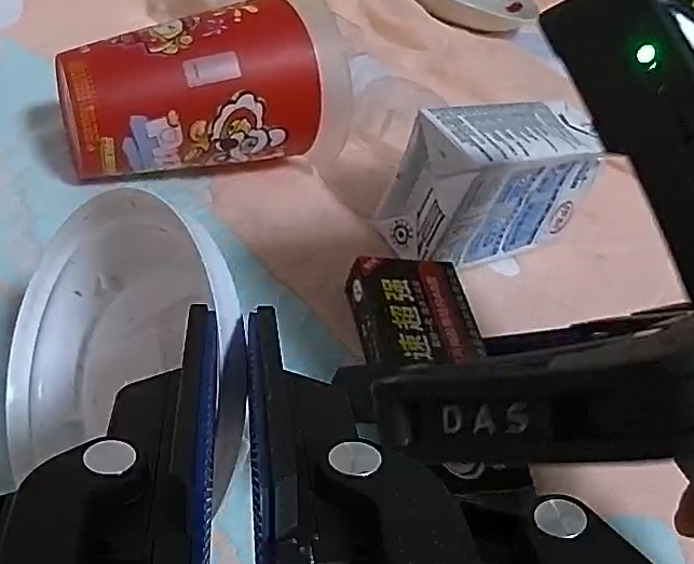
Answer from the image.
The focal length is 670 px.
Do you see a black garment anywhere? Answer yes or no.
No
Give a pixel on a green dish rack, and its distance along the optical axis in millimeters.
I can't spot any green dish rack.
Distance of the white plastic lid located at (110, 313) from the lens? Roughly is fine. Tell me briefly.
170 mm.
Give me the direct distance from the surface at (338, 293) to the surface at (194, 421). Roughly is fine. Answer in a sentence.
My estimate is 178 mm.
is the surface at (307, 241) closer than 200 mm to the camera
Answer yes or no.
No
